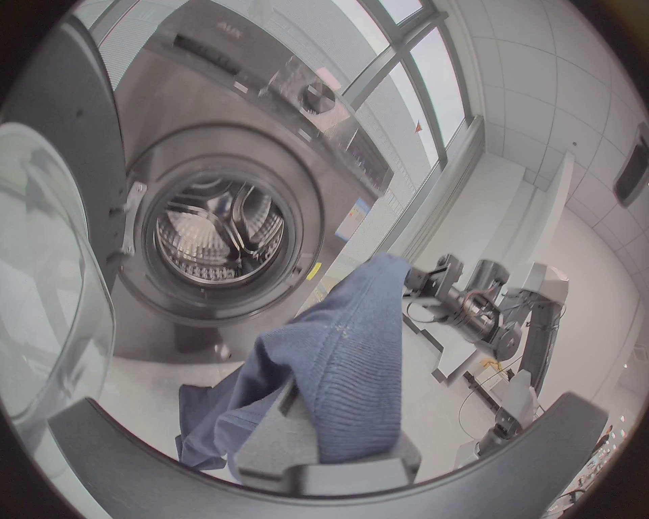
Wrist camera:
the point at (284, 133) depth (from camera) - 25.3 centimetres
the point at (311, 122) depth (from camera) - 25.6 centimetres
the point at (255, 210) depth (from camera) - 61.3 centimetres
the point at (372, 108) depth (from camera) - 99.6 centimetres
